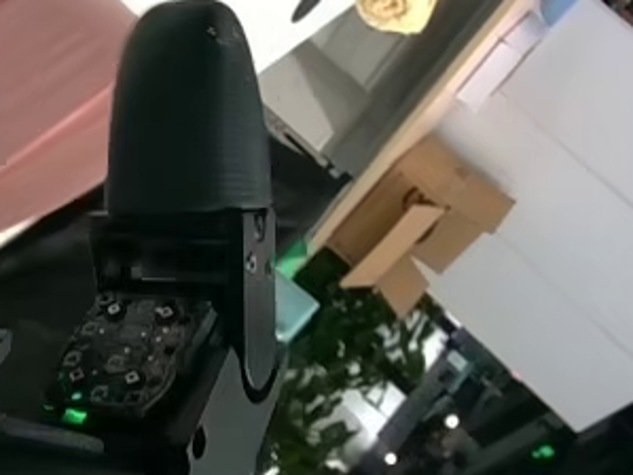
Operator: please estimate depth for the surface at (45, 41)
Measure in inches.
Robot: 11.3 inches
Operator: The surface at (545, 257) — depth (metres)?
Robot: 2.398 metres
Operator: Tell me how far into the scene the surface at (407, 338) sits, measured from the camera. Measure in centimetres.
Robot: 440.2 centimetres
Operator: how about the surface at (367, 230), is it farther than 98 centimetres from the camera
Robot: Yes
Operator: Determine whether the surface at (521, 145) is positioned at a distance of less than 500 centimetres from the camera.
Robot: Yes
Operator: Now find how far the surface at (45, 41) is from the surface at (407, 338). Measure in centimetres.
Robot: 419.3 centimetres
